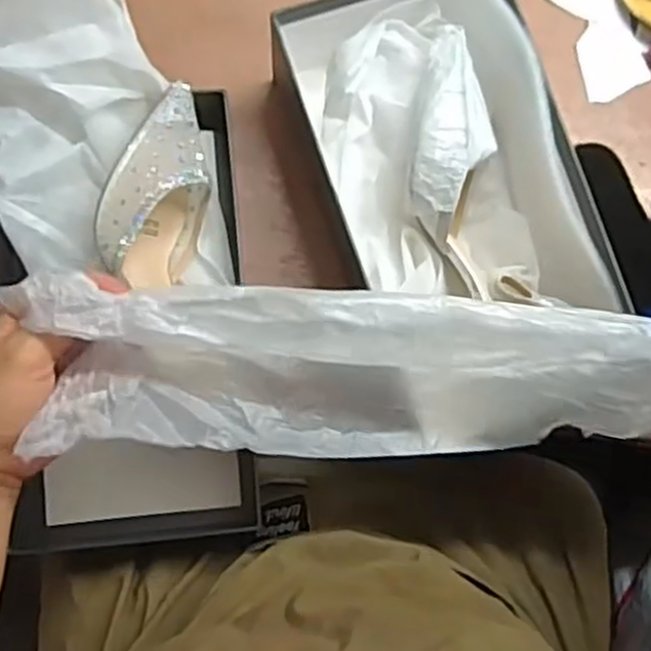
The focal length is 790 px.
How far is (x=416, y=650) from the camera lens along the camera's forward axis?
386 mm

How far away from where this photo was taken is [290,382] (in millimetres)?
430

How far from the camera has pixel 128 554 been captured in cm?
53.8

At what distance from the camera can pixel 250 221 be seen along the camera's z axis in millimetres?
577

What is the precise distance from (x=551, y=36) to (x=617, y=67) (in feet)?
0.187

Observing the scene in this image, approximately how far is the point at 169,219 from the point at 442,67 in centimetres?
21.1

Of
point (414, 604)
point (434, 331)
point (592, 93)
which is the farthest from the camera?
point (592, 93)

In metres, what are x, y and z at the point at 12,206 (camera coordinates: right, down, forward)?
(-0.193, -0.073, 0.501)

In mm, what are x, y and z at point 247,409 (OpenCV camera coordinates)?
(-42, 47, 429)

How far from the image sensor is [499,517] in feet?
1.843

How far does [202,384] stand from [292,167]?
22.5 cm

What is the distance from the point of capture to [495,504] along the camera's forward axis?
56.3 cm

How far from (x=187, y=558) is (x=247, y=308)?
0.761 ft

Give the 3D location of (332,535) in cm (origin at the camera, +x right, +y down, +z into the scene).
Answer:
(0.5, 13.9, 50.9)

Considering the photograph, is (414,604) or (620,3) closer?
(414,604)

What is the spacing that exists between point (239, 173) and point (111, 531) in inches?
10.70

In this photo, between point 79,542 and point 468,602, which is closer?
point 468,602

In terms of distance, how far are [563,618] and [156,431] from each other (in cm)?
32.4

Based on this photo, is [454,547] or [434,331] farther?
[454,547]

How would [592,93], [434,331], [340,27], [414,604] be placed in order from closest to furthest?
[434,331], [414,604], [340,27], [592,93]

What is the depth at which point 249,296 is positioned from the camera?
386 millimetres

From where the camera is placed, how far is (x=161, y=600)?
520 millimetres

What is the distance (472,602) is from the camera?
0.445m
